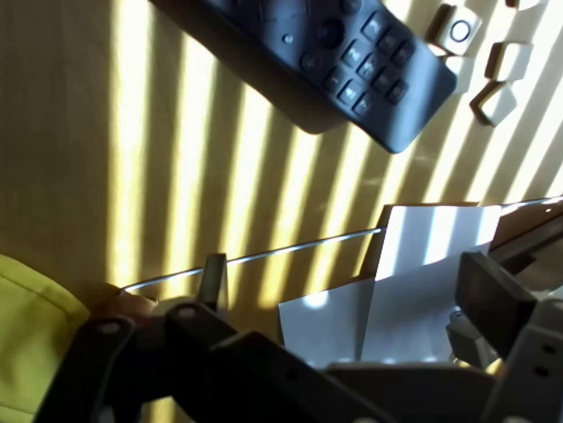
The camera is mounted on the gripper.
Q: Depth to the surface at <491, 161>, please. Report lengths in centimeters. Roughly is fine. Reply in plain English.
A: The surface at <491, 161> has a depth from the camera of 27cm.
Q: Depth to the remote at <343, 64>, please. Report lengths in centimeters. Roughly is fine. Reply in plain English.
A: The remote at <343, 64> has a depth from the camera of 19cm.
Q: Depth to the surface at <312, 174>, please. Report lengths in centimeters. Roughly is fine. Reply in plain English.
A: The surface at <312, 174> has a depth from the camera of 24cm.
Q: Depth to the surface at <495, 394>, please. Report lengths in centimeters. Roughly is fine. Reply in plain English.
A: The surface at <495, 394> has a depth from the camera of 8cm.
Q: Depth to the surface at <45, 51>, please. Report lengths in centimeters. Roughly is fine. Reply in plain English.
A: The surface at <45, 51> has a depth from the camera of 18cm.
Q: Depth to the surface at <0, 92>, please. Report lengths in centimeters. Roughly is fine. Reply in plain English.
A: The surface at <0, 92> has a depth from the camera of 18cm.
